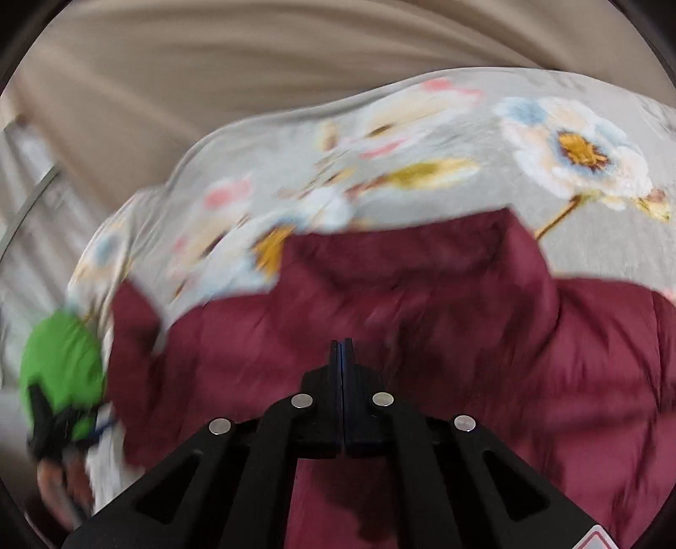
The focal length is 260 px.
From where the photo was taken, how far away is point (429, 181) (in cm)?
20.5

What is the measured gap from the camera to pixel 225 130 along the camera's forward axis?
0.401 meters

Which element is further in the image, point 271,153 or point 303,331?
point 271,153

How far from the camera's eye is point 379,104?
0.296 meters

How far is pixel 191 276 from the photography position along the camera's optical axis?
1.166 ft

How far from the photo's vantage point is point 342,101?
13.18 inches

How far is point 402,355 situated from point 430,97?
0.964ft

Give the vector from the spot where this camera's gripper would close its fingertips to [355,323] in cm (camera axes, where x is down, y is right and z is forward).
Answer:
(-1.1, 1.0, 3.6)

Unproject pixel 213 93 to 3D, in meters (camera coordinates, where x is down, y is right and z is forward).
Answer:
(-0.326, -0.216, 0.324)

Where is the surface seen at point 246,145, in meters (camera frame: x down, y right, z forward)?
(-0.242, -0.161, 0.392)

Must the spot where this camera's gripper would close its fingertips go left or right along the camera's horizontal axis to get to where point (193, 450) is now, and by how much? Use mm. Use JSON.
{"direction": "left", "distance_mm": 40}

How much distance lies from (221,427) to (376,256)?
0.494 ft

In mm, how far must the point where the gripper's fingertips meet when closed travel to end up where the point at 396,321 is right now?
46

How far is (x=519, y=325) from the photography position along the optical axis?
0.115 m

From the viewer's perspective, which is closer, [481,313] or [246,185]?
[481,313]

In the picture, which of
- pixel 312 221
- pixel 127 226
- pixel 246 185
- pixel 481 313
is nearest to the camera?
pixel 481 313

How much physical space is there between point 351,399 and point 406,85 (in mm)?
376

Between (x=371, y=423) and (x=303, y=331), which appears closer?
(x=371, y=423)

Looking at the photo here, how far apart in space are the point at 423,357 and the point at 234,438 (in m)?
0.108

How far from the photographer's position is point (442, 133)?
0.212 metres

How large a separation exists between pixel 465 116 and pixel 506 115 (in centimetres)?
4.5

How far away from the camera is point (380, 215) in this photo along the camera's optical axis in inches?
8.88

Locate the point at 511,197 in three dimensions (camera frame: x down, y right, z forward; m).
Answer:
(-0.067, 0.133, 0.164)

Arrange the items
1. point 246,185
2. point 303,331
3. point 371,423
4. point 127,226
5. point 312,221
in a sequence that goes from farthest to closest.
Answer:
1. point 127,226
2. point 246,185
3. point 312,221
4. point 303,331
5. point 371,423

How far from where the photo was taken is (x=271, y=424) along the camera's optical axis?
0.211 feet

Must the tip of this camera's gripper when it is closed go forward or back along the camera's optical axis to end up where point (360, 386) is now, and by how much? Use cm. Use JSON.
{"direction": "back", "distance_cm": 4.2}

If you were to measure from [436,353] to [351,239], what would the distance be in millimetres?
107
